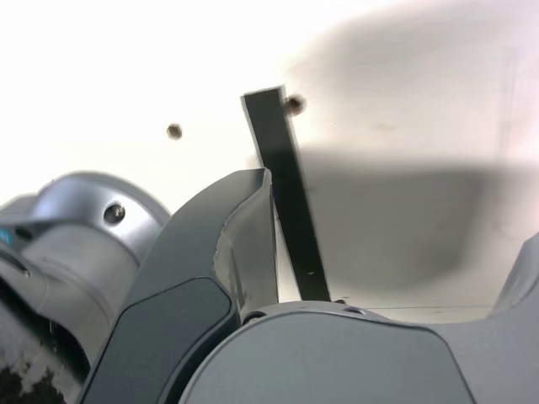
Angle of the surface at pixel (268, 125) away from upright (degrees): 90 deg
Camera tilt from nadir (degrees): 34 deg
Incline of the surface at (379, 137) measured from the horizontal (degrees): 0 deg
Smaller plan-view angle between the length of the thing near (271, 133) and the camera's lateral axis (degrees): 75 deg
